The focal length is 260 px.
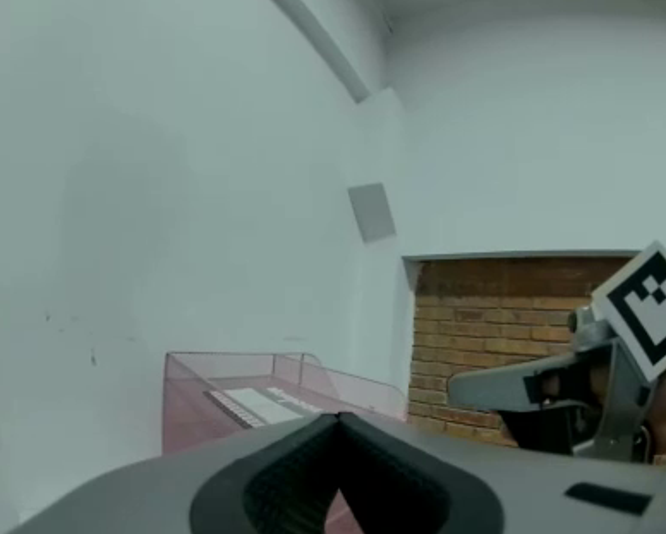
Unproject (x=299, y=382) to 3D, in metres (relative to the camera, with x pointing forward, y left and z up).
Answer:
(0.465, 0.066, -0.221)

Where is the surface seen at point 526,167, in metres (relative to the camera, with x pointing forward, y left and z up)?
(0.780, -0.683, 0.373)

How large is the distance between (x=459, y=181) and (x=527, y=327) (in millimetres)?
594

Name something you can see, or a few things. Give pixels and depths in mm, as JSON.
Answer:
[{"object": "organizer", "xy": [201, 390], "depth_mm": 242}]

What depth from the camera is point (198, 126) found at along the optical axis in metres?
0.47

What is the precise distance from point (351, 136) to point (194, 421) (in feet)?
3.38

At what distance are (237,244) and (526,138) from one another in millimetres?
1052

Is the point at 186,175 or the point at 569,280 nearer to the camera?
the point at 186,175

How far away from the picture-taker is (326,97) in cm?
85.6

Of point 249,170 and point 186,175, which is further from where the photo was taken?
point 249,170

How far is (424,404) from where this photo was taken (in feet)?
2.97

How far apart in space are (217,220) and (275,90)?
1.406ft

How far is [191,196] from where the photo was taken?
0.46 meters

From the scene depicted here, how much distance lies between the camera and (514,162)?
0.81 meters

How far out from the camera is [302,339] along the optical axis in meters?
0.70

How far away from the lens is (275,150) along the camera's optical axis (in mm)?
648

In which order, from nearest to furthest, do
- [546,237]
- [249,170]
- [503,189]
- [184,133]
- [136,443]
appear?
1. [136,443]
2. [184,133]
3. [249,170]
4. [546,237]
5. [503,189]

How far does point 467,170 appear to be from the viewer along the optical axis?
89.4 centimetres
